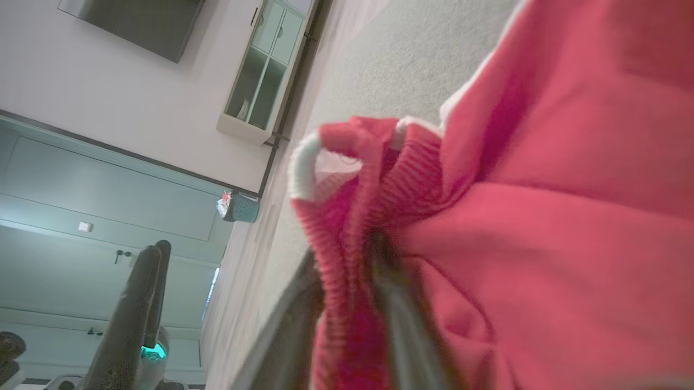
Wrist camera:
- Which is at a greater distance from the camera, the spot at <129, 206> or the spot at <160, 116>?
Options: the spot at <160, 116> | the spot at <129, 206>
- the spot at <129, 206>
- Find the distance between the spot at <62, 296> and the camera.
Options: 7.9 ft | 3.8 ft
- 7.9 ft
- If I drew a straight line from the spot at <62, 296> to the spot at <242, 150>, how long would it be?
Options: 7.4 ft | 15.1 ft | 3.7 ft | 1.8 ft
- 7.4 ft
